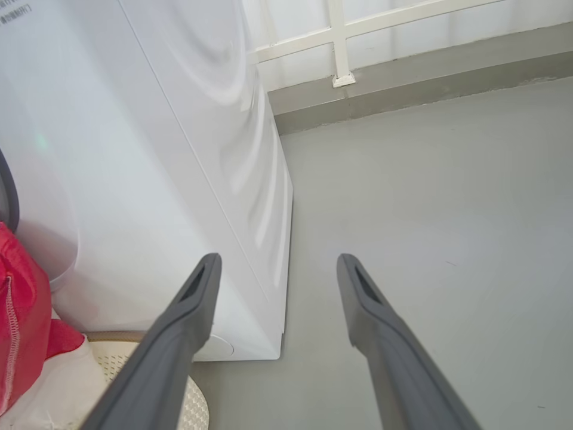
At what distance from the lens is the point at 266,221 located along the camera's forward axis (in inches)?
18.06

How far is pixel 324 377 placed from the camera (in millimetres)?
409

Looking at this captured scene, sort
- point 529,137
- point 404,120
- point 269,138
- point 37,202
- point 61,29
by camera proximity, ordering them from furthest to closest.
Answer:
1. point 404,120
2. point 529,137
3. point 269,138
4. point 37,202
5. point 61,29

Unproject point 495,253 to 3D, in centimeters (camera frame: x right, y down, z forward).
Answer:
(34.6, 6.4, 50.0)

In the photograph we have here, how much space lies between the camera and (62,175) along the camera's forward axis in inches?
8.53

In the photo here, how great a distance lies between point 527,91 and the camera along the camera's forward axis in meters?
0.85

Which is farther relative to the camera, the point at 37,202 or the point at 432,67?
the point at 432,67

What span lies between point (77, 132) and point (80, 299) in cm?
23.4

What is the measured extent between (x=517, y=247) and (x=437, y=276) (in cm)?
14.1

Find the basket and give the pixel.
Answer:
[193, 406]

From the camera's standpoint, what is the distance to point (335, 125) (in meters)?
0.99

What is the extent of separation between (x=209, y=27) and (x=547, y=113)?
840 mm

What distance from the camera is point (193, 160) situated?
0.26 meters

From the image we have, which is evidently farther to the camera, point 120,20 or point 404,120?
point 404,120

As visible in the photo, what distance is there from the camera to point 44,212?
264mm

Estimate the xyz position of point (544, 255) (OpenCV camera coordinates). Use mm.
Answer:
(408, 65, 474)

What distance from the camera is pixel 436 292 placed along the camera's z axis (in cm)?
47.1

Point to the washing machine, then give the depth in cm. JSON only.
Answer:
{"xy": [157, 149], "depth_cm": 20.9}

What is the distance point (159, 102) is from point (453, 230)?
0.54 meters
